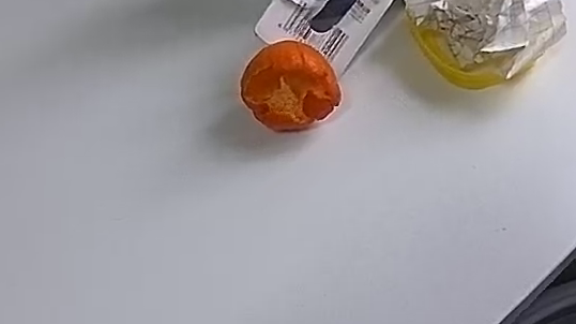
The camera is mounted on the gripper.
In the image, the crumpled white paper at (487, 0) is, relative to the orange peel, on the right.
With respect to the orange peel, the yellow lid is positioned to the right in the frame.
The answer for where the crumpled white paper at (487, 0) is vertically in the image relative to the orange peel is up.
the on-screen vertical direction for getting the crumpled white paper at (487, 0) to the yellow lid is down
